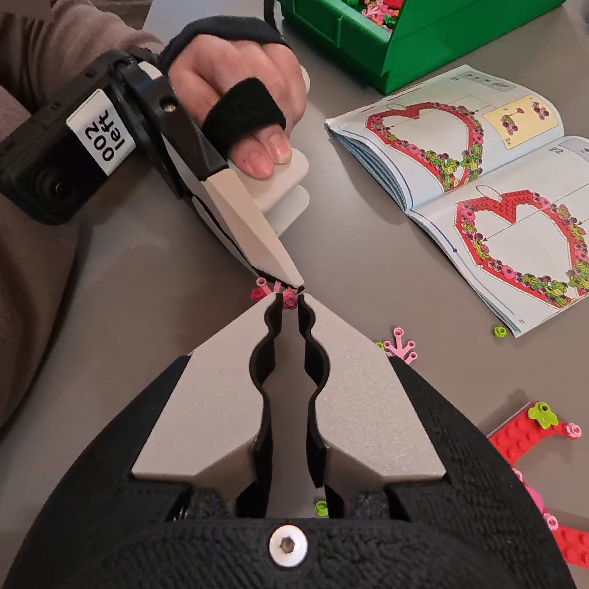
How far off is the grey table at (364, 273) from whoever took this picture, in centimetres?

24

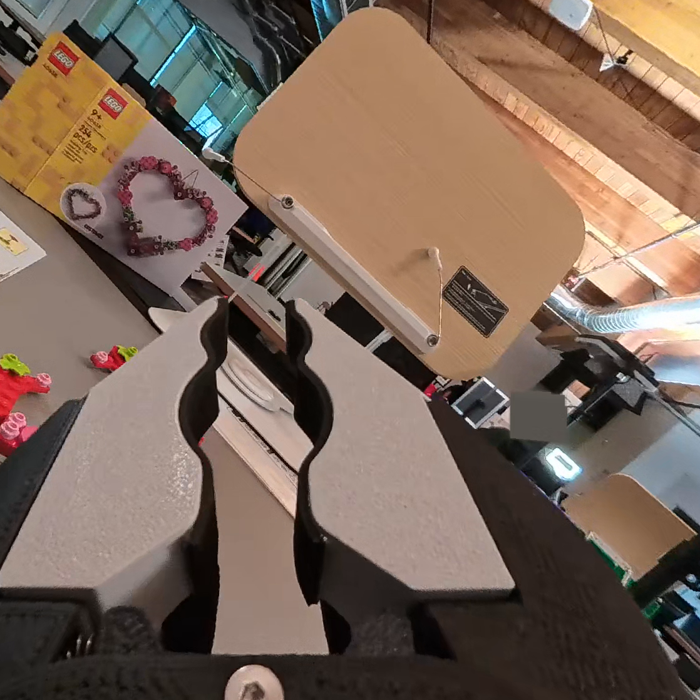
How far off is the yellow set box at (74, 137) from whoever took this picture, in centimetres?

44

